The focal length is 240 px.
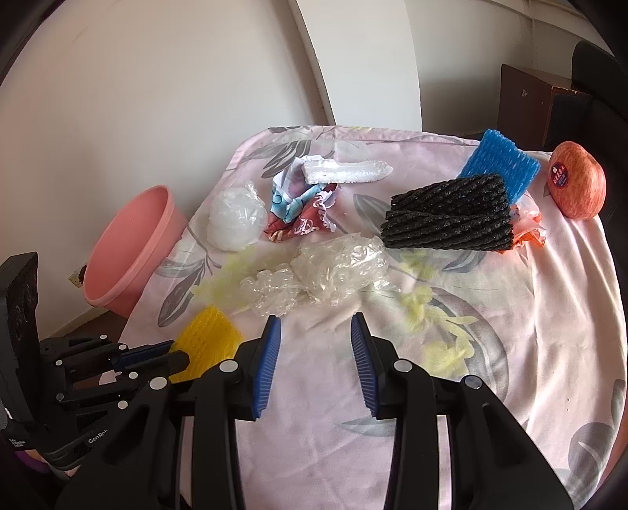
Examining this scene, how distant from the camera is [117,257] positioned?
34.4 cm

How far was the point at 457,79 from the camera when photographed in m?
0.681

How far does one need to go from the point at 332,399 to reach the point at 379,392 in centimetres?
8.3

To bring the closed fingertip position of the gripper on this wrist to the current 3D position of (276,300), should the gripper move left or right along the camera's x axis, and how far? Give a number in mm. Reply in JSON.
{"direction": "left", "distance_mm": 27}

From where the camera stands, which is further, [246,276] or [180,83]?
[180,83]

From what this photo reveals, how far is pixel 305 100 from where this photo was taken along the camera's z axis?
0.593 meters

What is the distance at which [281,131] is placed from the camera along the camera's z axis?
346 millimetres

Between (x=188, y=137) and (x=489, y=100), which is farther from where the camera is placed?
(x=489, y=100)

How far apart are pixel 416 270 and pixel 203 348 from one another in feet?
0.564

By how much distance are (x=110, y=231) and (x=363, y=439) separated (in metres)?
0.492

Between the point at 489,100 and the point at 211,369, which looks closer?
the point at 211,369

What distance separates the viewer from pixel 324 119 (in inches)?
25.66

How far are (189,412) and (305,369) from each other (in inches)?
3.95

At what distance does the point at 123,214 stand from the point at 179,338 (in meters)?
0.345

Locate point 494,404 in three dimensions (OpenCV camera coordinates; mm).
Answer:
(57, 47, 51)

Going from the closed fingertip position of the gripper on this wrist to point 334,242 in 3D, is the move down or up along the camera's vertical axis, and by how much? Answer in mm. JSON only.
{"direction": "up", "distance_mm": 47}

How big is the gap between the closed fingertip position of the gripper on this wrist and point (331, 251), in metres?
0.051

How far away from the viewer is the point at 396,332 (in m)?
0.152

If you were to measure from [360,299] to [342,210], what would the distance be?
0.092 meters

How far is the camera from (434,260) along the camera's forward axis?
0.175 metres

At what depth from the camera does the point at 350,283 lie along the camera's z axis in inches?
6.37

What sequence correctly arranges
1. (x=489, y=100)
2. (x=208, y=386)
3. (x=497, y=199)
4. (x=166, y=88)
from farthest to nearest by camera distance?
(x=489, y=100) → (x=166, y=88) → (x=497, y=199) → (x=208, y=386)

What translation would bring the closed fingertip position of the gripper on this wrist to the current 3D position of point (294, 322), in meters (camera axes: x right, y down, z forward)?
(-0.016, 0.011, 0.046)

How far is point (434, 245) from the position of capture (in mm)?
147

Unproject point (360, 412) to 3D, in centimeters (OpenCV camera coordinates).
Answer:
(2.8, 9.6, 12.7)

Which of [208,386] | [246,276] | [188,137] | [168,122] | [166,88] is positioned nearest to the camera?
[208,386]

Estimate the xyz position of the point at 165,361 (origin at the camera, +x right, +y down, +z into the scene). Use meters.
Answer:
(-0.108, 0.074, 0.137)
